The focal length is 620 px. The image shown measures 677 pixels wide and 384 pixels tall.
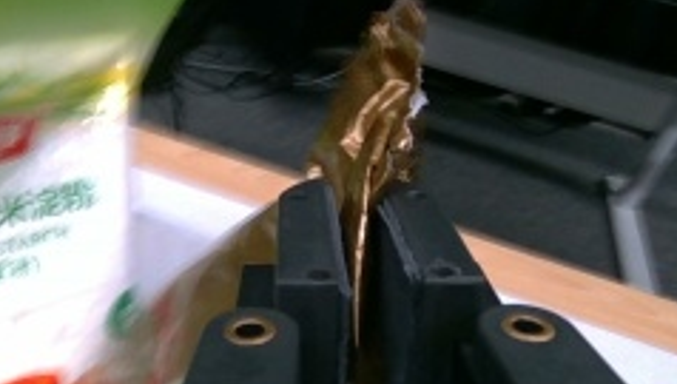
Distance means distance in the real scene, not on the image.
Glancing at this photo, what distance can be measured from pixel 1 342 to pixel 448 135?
1.803m

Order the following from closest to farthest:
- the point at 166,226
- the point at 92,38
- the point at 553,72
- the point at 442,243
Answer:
the point at 442,243 < the point at 92,38 < the point at 166,226 < the point at 553,72

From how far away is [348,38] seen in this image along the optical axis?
7.094 feet

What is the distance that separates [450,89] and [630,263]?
2.813 feet

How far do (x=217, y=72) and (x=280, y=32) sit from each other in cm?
26.5

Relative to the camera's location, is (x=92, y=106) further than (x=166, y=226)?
No

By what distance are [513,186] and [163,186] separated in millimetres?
1507

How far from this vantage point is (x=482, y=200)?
5.592ft

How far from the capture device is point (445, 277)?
0.079 m

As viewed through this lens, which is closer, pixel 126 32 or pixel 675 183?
pixel 126 32

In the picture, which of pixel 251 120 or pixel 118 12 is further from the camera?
pixel 251 120

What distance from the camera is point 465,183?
1.745 meters

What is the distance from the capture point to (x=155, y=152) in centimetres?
46.6

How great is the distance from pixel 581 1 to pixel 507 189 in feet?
2.032

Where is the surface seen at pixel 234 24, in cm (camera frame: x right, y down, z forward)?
(-34.4, -55.2, 201.5)

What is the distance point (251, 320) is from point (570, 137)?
7.157ft

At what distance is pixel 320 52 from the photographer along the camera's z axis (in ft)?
7.027

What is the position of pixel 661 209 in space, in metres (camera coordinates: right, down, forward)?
(0.950, 0.050, 1.882)

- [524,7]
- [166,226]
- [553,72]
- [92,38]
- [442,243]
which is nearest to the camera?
[442,243]

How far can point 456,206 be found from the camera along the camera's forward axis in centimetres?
165.4

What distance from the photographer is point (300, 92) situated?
76.03 inches

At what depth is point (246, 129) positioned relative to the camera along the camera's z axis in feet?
5.587

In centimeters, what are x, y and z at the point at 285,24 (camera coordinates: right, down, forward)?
(-15.1, -47.6, 174.5)
